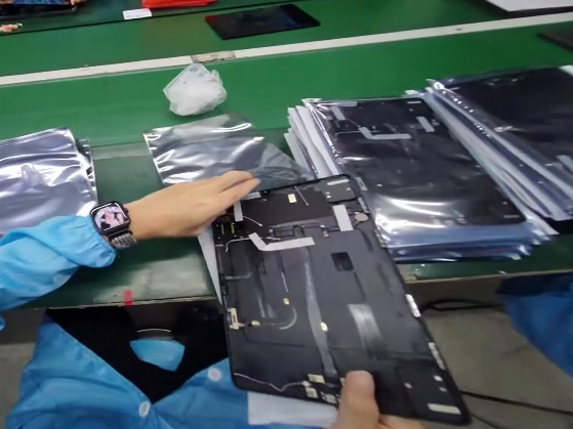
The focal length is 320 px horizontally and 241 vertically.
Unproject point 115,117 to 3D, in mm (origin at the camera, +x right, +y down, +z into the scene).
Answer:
(-297, -241, 550)

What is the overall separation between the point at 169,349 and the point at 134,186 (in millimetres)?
431

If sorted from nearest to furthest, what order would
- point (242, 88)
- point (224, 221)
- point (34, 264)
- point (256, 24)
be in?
point (34, 264), point (224, 221), point (242, 88), point (256, 24)

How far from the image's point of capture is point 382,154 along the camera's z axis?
546mm

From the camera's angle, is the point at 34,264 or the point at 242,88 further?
the point at 242,88

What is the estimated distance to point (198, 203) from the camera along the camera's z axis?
350 mm

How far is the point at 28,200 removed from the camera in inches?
15.62

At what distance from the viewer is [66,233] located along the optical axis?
29.1 centimetres

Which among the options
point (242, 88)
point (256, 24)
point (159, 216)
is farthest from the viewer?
point (256, 24)

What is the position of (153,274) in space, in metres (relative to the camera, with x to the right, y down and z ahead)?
(-0.174, 0.119, 0.462)

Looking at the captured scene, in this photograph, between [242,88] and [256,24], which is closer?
[242,88]

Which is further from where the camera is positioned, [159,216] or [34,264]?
[159,216]

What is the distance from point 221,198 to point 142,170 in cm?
21.3

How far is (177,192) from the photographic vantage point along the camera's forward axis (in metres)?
0.349

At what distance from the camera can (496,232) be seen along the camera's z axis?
540mm

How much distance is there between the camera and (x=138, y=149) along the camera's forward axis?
1.708ft

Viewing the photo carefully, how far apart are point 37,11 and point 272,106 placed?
2.856 ft

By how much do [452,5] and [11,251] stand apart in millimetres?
1360

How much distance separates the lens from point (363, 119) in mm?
563

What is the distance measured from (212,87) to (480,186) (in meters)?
0.406

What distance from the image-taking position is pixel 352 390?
13.28 inches

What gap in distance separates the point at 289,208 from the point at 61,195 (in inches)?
12.50

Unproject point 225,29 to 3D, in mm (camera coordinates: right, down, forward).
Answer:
(-116, -634, 802)
